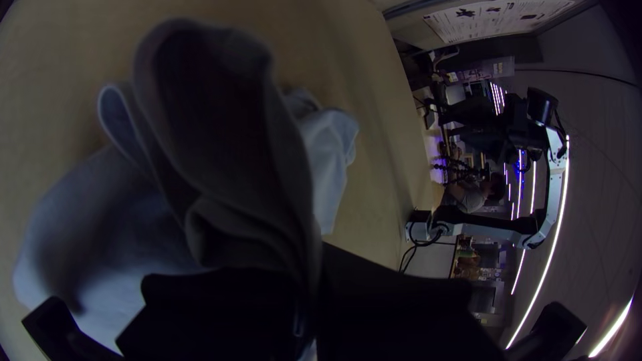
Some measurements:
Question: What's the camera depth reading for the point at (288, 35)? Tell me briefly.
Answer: I'd estimate 12.1 in.

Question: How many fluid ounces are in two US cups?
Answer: Two US cups hold 16 fluid ounces.

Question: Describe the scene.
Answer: A gripper is over a tan tabletop with crumpled pale blue and dark cloth in front of it. The view is turned sideways, and a robot arm stands at the table's far side. Behind it is a dim workspace with equipment, people and long ceiling lights.

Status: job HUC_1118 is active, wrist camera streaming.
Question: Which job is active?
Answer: The active job is HUC_1118.

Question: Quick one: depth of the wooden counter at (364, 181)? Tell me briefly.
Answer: Roughly 16.7 in from the viewpoint.

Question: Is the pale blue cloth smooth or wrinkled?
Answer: Wrinkled

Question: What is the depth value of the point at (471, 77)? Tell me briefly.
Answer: Somewhere near 133.5 in.

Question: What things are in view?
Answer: Crumpled cloth, tabletop, gripper, robot arm, ceiling lights, poster

